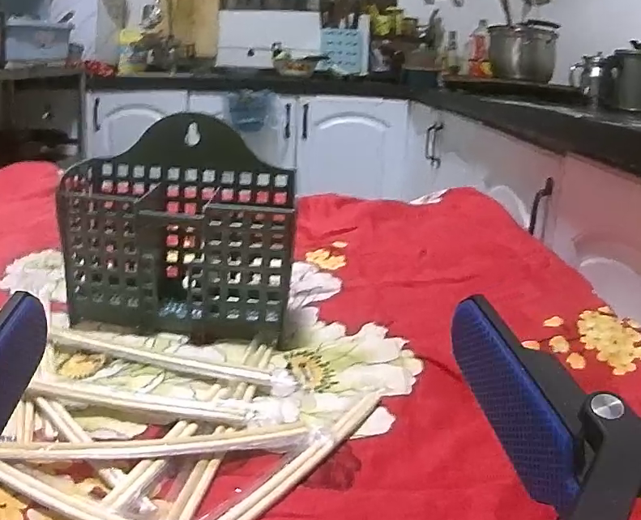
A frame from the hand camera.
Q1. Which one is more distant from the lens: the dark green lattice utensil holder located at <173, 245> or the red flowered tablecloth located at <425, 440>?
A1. Farther: the dark green lattice utensil holder

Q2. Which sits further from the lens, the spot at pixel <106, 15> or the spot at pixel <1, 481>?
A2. The spot at pixel <106, 15>, I'd say.

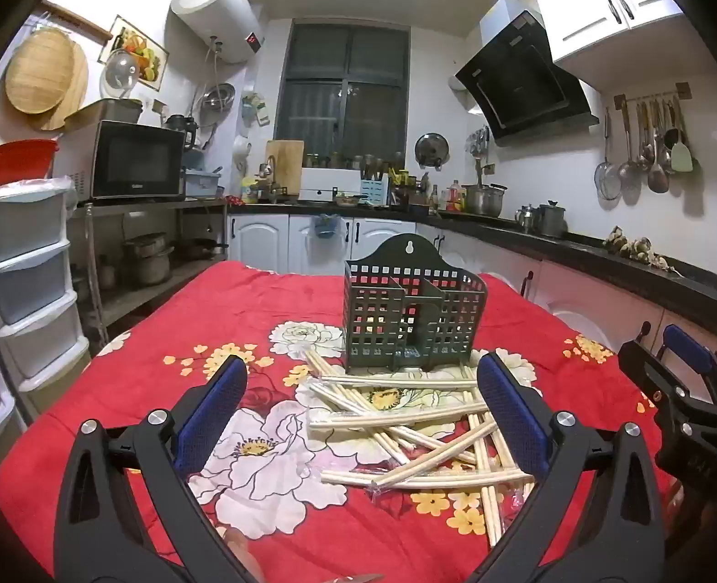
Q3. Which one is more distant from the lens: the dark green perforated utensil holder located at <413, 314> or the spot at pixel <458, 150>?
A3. Farther: the spot at pixel <458, 150>

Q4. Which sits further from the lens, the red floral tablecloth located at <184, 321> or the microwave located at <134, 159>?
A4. The microwave, I'd say.

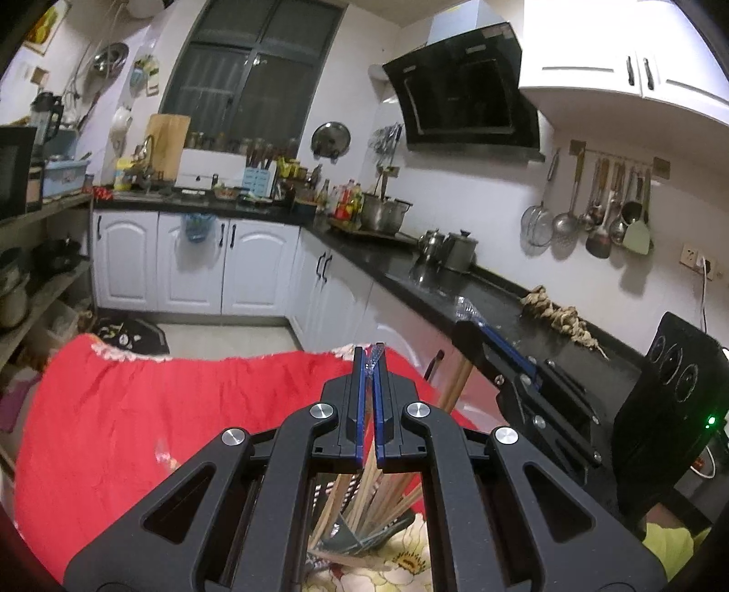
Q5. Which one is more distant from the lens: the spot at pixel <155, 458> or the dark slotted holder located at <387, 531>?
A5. Farther: the spot at pixel <155, 458>

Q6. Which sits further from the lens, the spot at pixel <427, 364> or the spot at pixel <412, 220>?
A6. The spot at pixel <412, 220>, I'd say.

